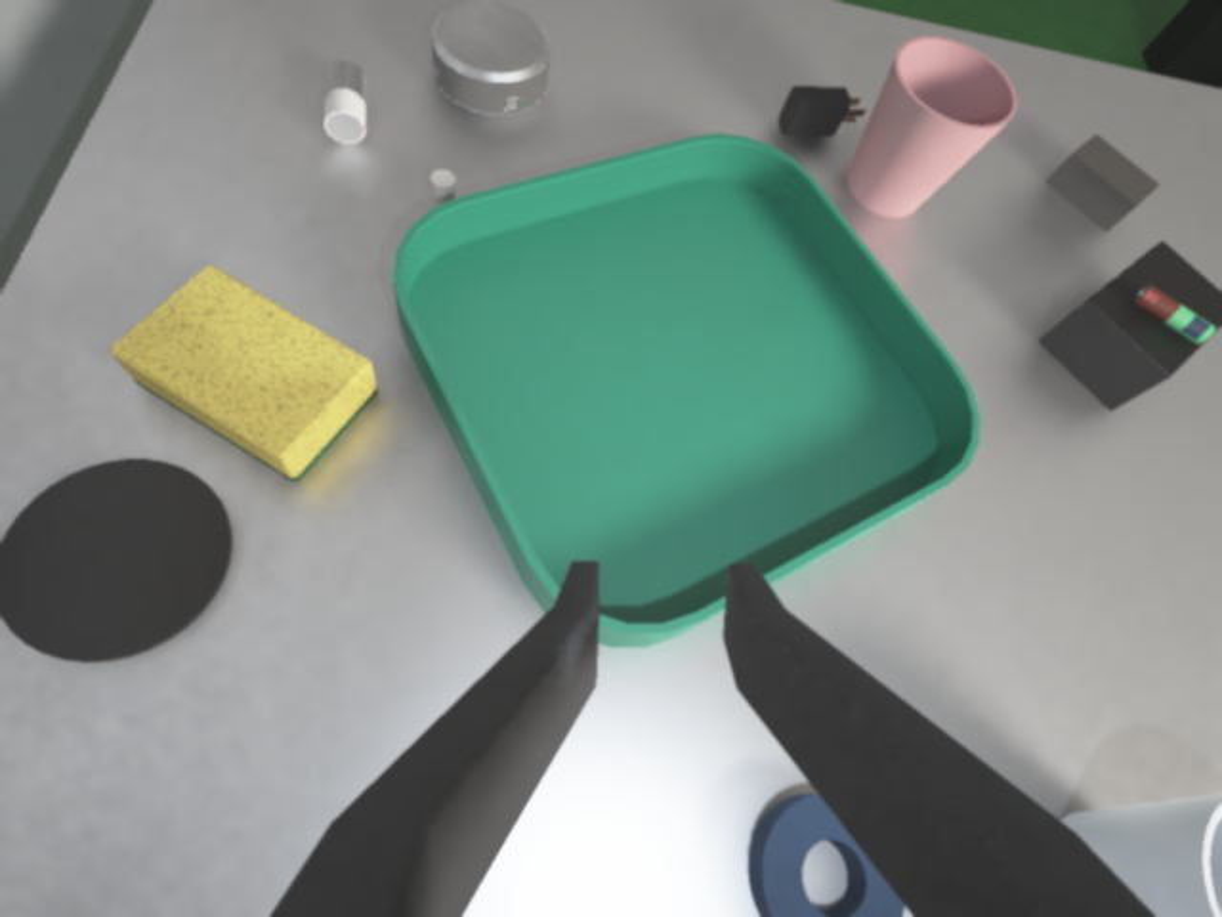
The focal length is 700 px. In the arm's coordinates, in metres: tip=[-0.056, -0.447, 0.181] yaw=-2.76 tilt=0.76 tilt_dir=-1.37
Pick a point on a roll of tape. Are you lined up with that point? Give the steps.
Roll of tape: pixel (785, 858)
Spot straight below the gripper: (541, 713)
Error right in the picture ~ 0.116 m
Error up in the picture ~ -0.062 m
Picture right, in the arm's axes = (cos(yaw), sin(yaw)) = (cos(-2.76), sin(-2.76)) = (-0.928, -0.372)
Picture up, in the arm's axes = (-sin(yaw), cos(yaw)) = (0.372, -0.928)
Move = error right * picture right + error up * picture up = 0.116 * (-0.928, -0.372) + (-0.062) * (0.372, -0.928) = (-0.131, 0.014) m
New position = tip + move = (-0.056, -0.447) + (-0.131, 0.014) = (-0.187, -0.433) m
Length of the move = sqrt((-0.131)**2 + 0.014**2) = 0.132 m
Lined up (within 0.02 m)? 0.132 >= 0.02, so no
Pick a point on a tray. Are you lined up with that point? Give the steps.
Tray: pixel (676, 375)
Spot straight below the gripper: (541, 713)
Error right in the picture ~ 0.074 m
Error up in the picture ~ 0.208 m
Picture right, in the arm's axes = (cos(yaw), sin(yaw)) = (cos(-2.76), sin(-2.76)) = (-0.928, -0.372)
Picture up, in the arm's axes = (-sin(yaw), cos(yaw)) = (0.372, -0.928)
Move = error right * picture right + error up * picture up = 0.074 * (-0.928, -0.372) + 0.208 * (0.372, -0.928) = (0.009, -0.221) m
New position = tip + move = (-0.056, -0.447) + (0.009, -0.221) = (-0.047, -0.668) m
Length of the move = sqrt(0.009**2 + (-0.221)**2) = 0.221 m
Lined up (within 0.02 m)? 0.221 >= 0.02, so no
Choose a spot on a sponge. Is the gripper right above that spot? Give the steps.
Sponge: pixel (249, 371)
Spot straight below the gripper: (541, 713)
Error right in the picture ~ -0.166 m
Error up in the picture ~ 0.159 m
Picture right, in the arm's axes = (cos(yaw), sin(yaw)) = (cos(-2.76), sin(-2.76)) = (-0.928, -0.372)
Picture up, in the arm's axes = (-sin(yaw), cos(yaw)) = (0.372, -0.928)
Move = error right * picture right + error up * picture up = -0.166 * (-0.928, -0.372) + 0.159 * (0.372, -0.928) = (0.213, -0.086) m
New position = tip + move = (-0.056, -0.447) + (0.213, -0.086) = (0.157, -0.533) m
Length of the move = sqrt(0.213**2 + (-0.086)**2) = 0.230 m
Lined up (within 0.02 m)? 0.230 >= 0.02, so no
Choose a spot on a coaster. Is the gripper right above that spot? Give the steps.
Coaster: pixel (113, 560)
Spot straight below the gripper: (541, 713)
Error right in the picture ~ -0.215 m
Error up in the picture ~ 0.063 m
Picture right, in the arm's axes = (cos(yaw), sin(yaw)) = (cos(-2.76), sin(-2.76)) = (-0.928, -0.372)
Picture up, in the arm's axes = (-sin(yaw), cos(yaw)) = (0.372, -0.928)
Move = error right * picture right + error up * picture up = -0.215 * (-0.928, -0.372) + 0.063 * (0.372, -0.928) = (0.223, 0.022) m
New position = tip + move = (-0.056, -0.447) + (0.223, 0.022) = (0.167, -0.425) m
Length of the move = sqrt(0.223**2 + 0.022**2) = 0.224 m
Lined up (within 0.02 m)? 0.224 >= 0.02, so no
